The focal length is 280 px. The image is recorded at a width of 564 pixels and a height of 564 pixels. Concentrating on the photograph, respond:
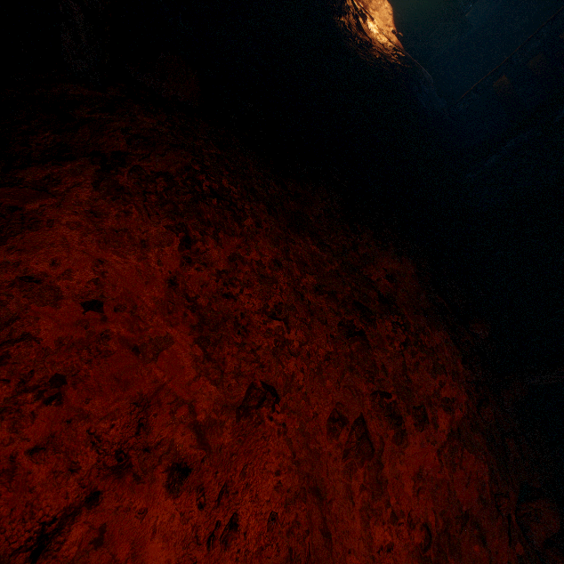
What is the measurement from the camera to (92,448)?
1108 millimetres

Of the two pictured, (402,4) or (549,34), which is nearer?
(549,34)

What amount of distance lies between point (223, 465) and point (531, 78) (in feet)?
27.9

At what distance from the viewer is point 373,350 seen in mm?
1943

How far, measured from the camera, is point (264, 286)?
1686 mm

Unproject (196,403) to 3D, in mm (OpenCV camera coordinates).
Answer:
(-397, 563, 1317)

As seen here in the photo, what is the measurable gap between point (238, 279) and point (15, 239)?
0.98 meters

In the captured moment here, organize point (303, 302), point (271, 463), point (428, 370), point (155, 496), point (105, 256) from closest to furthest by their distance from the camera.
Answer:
point (155, 496), point (105, 256), point (271, 463), point (303, 302), point (428, 370)

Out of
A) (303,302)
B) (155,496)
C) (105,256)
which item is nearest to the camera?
(155,496)

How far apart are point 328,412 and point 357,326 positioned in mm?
603

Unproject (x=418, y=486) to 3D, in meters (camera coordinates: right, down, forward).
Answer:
(0.86, 1.29, 1.79)

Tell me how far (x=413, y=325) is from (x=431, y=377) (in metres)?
0.39

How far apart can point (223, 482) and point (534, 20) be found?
10.5 m

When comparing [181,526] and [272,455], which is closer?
[181,526]

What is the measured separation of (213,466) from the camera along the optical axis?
1.26 m

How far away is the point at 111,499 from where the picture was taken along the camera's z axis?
42.7 inches

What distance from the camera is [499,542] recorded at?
1.94 metres

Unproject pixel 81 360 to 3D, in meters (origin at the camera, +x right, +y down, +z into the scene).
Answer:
(-0.81, 0.32, 1.16)

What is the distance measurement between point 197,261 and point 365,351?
1.23 meters

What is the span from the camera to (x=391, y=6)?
7.29 metres

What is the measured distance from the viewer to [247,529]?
1252 mm

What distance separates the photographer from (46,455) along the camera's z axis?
3.36 ft
